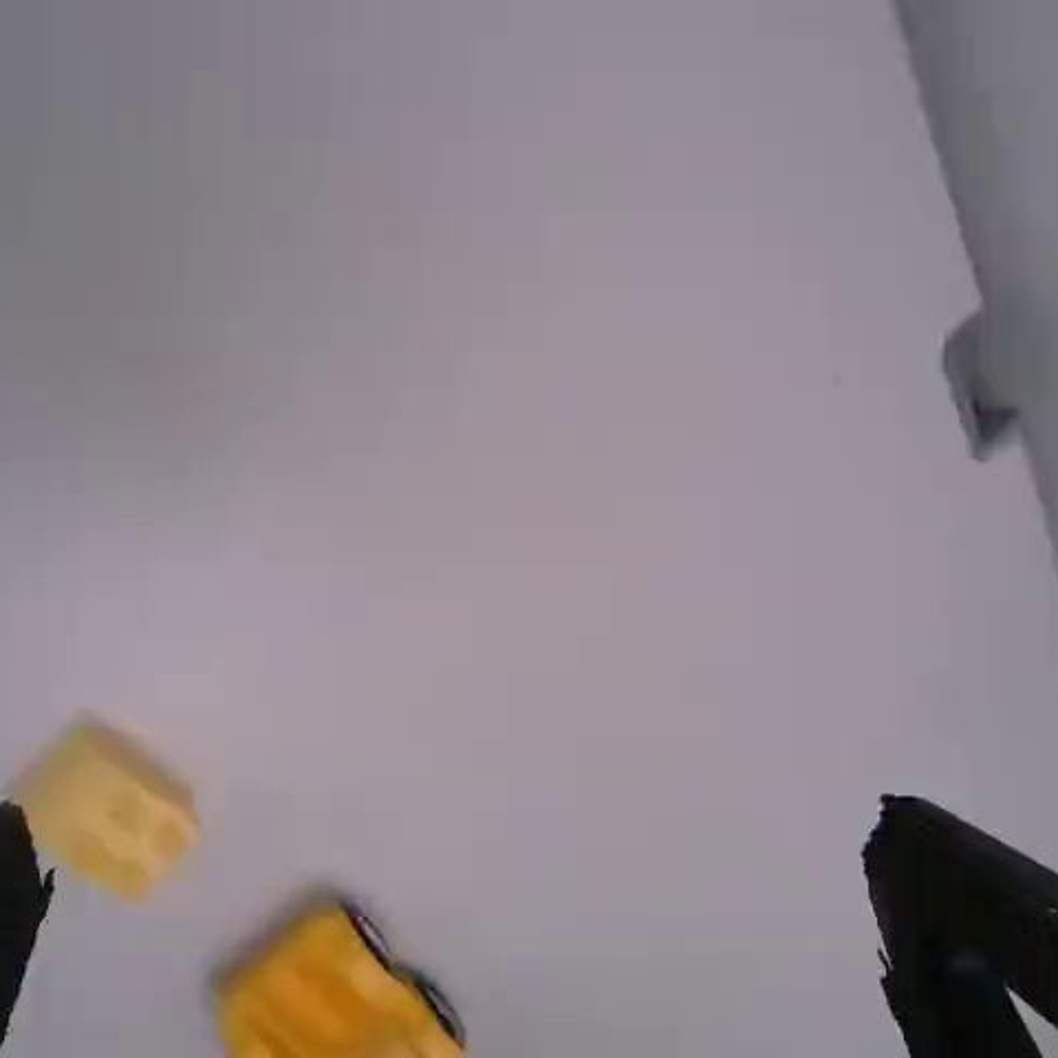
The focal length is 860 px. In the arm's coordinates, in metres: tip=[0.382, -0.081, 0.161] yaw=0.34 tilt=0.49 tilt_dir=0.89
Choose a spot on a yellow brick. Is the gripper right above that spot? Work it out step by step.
Yellow brick: pixel (111, 814)
Where the gripper would land: (201, 535)
Error right in the image ≈ -0.033 m
Error up in the image ≈ -0.079 m
Image right, in the arm's axes = (cos(yaw), sin(yaw)) = (cos(0.34), sin(0.34)) = (0.943, 0.333)
Image up, in the arm's axes = (-sin(yaw), cos(yaw)) = (-0.333, 0.943)
Move = error right × image right + error up × image up = -0.033 × (0.943, 0.333) + (-0.079) × (-0.333, 0.943) = (-0.005, -0.085) m
Target = tip + move = (0.382, -0.081) + (-0.005, -0.085) = (0.377, -0.166) m
Distance to move = √((-0.005)² + (-0.085)²) = 0.085 m
Lined up (within 0.02 m)? 0.085 ≥ 0.02, so no
